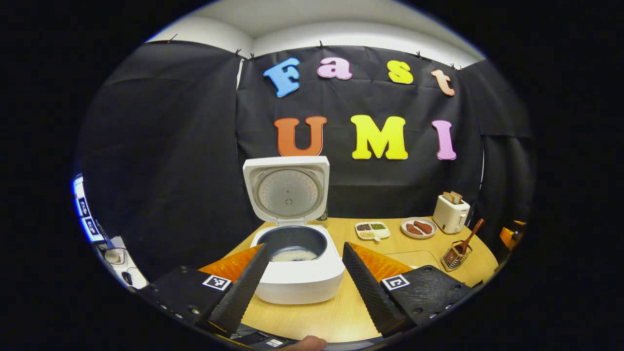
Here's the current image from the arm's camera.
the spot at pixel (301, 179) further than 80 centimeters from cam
no
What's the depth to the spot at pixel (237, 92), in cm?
~84.0 centimeters
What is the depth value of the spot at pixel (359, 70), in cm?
~76.1 centimeters
